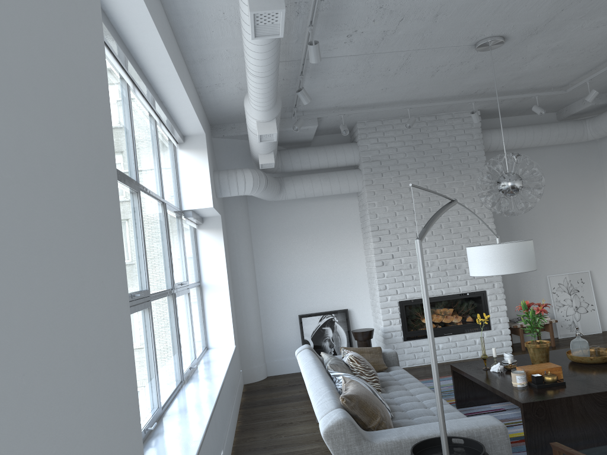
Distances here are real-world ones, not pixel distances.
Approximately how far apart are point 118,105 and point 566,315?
20051 millimetres

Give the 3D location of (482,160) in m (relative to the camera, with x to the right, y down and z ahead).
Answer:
(2.36, -0.88, 6.94)

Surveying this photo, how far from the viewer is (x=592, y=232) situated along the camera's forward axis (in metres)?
7.60

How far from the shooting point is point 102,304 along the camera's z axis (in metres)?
1.49

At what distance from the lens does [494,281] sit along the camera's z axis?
684 cm

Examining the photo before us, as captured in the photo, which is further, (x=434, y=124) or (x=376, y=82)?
(x=434, y=124)

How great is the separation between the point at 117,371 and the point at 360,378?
2549mm

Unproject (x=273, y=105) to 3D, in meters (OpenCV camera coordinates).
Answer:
(-0.24, -0.98, 4.20)

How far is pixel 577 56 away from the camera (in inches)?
209

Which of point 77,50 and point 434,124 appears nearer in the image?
point 77,50

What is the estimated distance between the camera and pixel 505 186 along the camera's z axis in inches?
176

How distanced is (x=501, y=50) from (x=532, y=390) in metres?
3.03

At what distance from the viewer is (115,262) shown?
5.44 ft

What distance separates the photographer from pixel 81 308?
1316 millimetres

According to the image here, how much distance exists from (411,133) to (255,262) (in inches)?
107

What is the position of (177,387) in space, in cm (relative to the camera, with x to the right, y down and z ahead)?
(-100, 128, 418)

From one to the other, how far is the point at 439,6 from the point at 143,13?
7.04 feet

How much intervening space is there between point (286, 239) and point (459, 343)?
2660 millimetres

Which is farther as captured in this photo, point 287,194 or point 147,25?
point 287,194

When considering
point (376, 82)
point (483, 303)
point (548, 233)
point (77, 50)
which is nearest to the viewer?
point (77, 50)

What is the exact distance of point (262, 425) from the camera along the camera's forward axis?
4993mm

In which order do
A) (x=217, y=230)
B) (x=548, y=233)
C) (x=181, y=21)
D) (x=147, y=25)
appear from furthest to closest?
(x=548, y=233) → (x=217, y=230) → (x=181, y=21) → (x=147, y=25)

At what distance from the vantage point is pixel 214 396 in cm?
387
